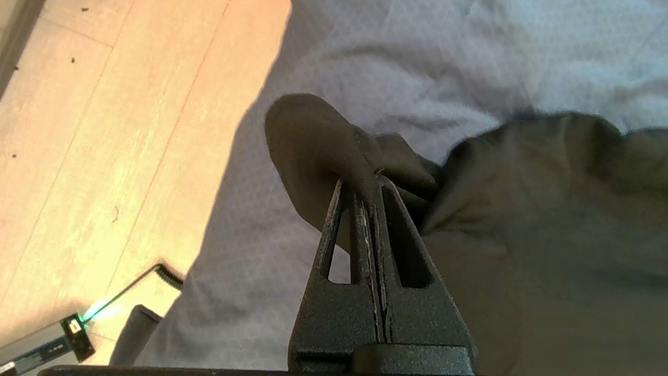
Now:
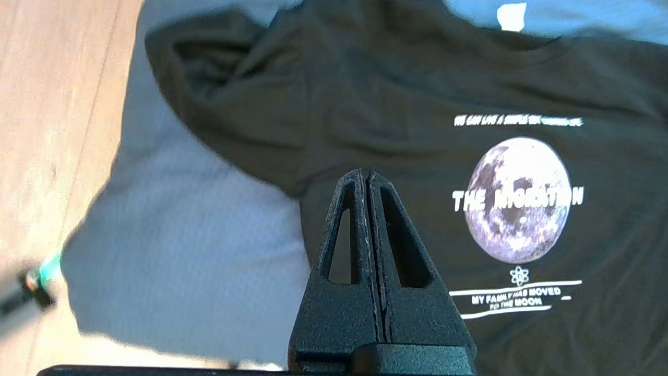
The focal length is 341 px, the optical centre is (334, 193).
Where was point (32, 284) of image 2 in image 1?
[75, 327]
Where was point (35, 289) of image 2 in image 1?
[76, 333]
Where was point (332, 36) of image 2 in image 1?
[536, 192]
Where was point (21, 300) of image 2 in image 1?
[61, 346]
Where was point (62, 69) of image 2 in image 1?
[142, 112]
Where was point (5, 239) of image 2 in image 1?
[59, 276]
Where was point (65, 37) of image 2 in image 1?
[151, 81]
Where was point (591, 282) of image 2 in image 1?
out of view
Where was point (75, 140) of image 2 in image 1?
[142, 184]
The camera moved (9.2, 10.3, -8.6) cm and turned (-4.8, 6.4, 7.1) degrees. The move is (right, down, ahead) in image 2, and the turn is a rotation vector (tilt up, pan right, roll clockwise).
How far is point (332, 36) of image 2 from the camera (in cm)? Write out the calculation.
Same point in image 1: (536, 192)
Lens distortion: small
With the camera's turn undone = (536, 192) rotated by (4.8, -6.4, -7.1) degrees = (485, 143)
Shift in x = 485 - 332 = 153 px
Pixels from centre = 485 - 334 = 151 px
Depth = (focal length * move right - pixels from centre * move ahead) / shift = (341 * 9.2 - 151 * (-8.6)) / 153 = (3137.2 - (-1298.6)) / 153 = 4435.8 / 153 = 29.0 cm
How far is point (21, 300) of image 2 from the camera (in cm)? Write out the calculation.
Same point in image 1: (61, 346)
Lens distortion: small
With the camera's turn undone = (61, 346) rotated by (4.8, -6.4, -7.1) degrees = (27, 362)
Shift in y = 362 - 300 = 62 px
Pixels from centre = 362 - 193 = 169 px
Depth = (focal length * move down - pixels from centre * move ahead) / shift = (341 * 10.3 - 169 * (-8.6)) / 62 = (3512.3 - (-1453.4)) / 62 = 4965.7 / 62 = 80.1 cm
